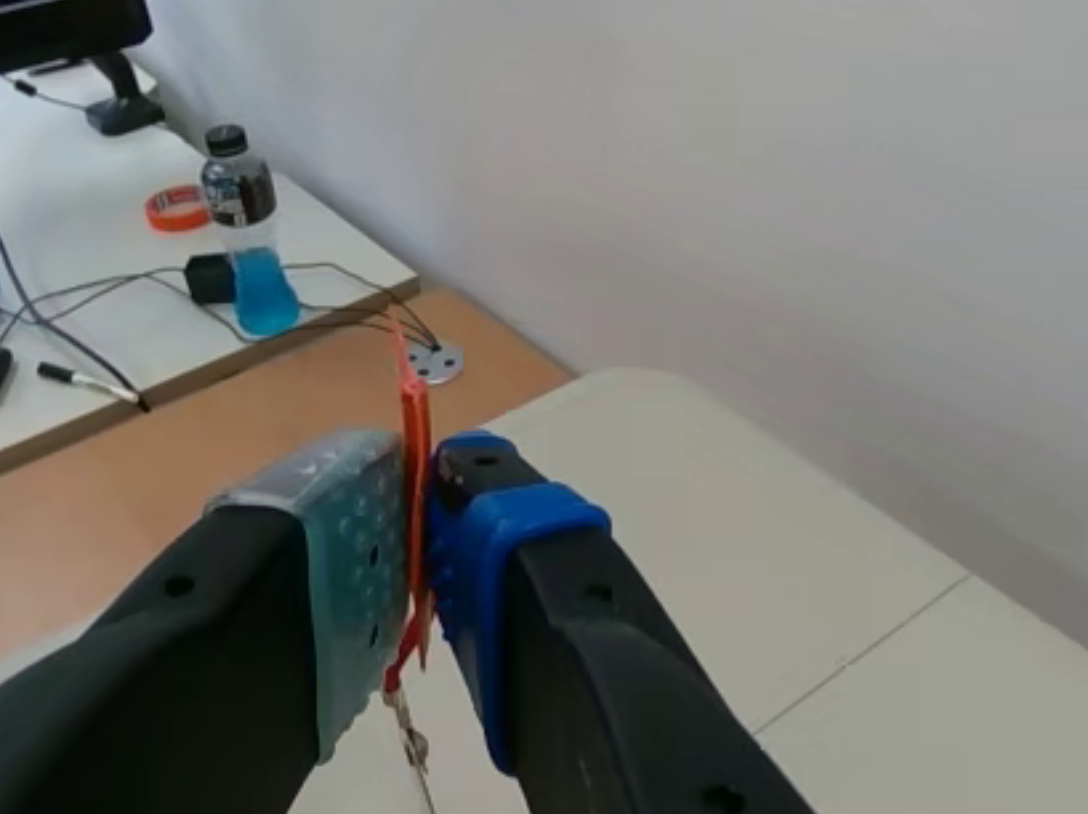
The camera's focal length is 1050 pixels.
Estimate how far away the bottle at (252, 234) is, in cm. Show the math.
True size ≈ 22.4 cm
Endpoints: (221, 125), (279, 330)
Apparent size = √((279 - 221)² + (330 - 125)²) = 213 px
Distance from the camera = focal length · true size / apparent size = 1050 · 22.4 / 213 = 110.4 cm
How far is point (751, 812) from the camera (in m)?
0.065
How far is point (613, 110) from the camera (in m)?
0.853
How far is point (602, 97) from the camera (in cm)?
85.6
